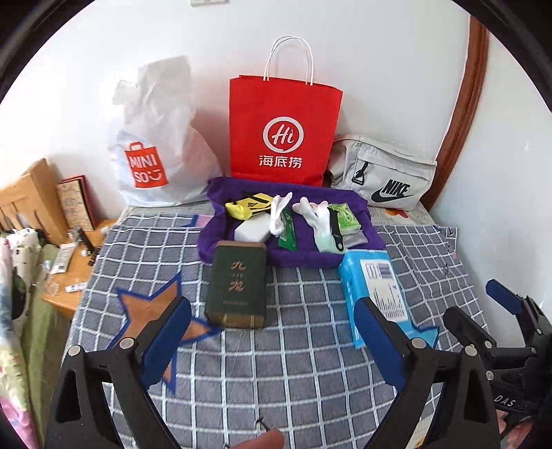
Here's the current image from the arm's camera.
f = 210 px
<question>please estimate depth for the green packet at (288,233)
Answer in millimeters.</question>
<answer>roughly 393 millimeters</answer>
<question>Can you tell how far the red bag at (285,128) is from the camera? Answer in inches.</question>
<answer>roughly 15.4 inches</answer>
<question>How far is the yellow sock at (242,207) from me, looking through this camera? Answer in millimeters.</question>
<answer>roughly 376 millimeters</answer>
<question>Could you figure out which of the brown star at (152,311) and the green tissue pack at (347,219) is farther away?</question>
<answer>the green tissue pack</answer>
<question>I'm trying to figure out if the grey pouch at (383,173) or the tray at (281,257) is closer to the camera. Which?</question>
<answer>the tray</answer>
